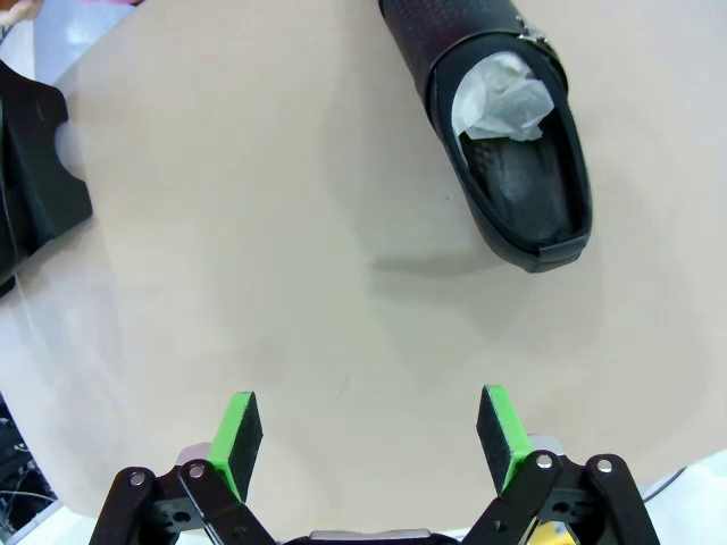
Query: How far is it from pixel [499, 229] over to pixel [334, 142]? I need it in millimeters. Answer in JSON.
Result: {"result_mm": 151}
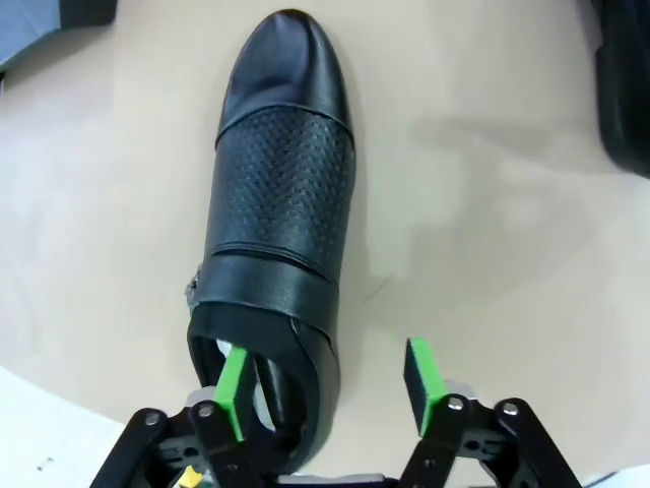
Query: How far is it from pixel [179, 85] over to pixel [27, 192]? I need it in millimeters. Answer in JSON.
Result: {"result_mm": 239}
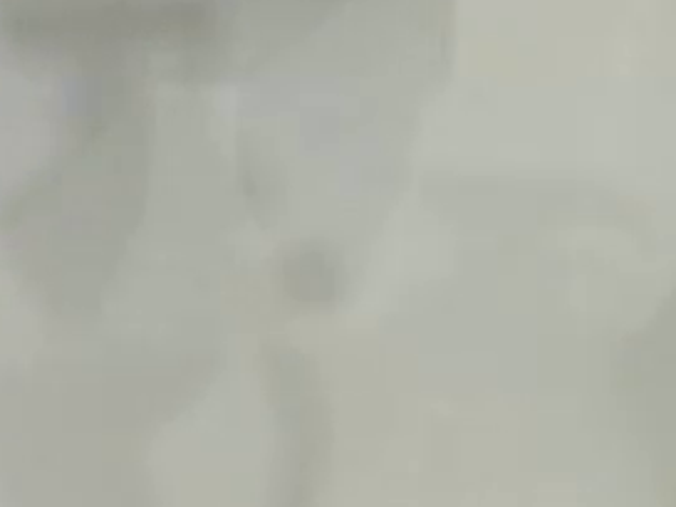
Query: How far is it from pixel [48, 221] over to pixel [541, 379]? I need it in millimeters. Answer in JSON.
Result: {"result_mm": 239}
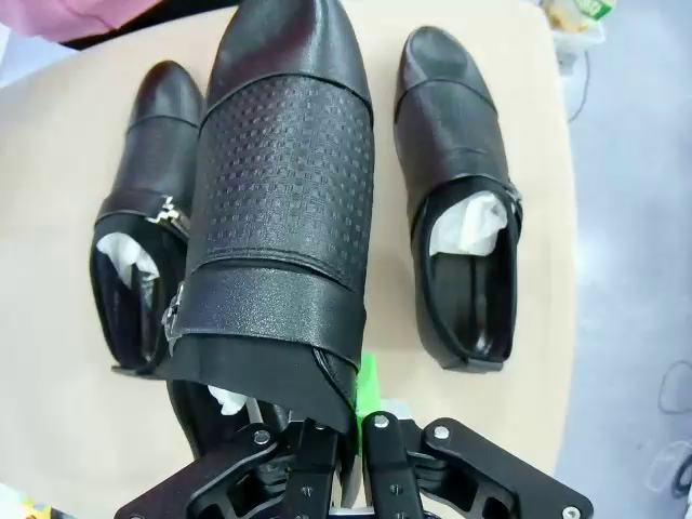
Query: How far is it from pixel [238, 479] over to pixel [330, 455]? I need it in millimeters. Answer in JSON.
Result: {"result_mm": 24}
